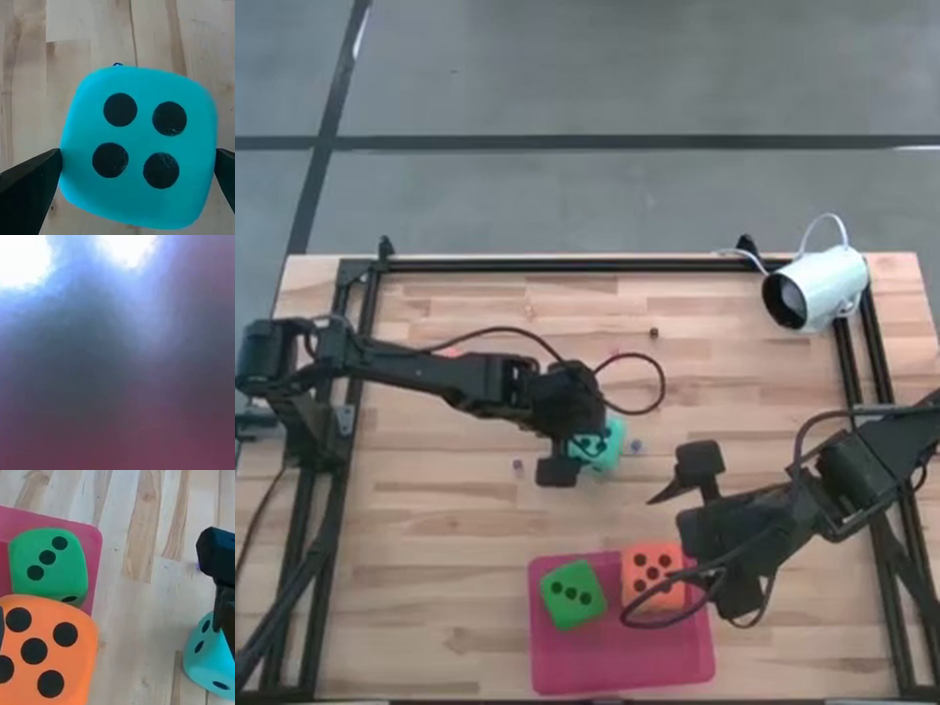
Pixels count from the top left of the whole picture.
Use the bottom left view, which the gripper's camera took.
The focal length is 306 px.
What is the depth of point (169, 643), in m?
0.385
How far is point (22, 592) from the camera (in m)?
0.299
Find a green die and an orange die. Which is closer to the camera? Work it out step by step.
Green die: at (48, 567), depth ≈ 30.9 cm
Orange die: at (39, 665), depth ≈ 19.3 cm
Depths: 19.3 < 30.9
Answer: orange die
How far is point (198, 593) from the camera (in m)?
0.423
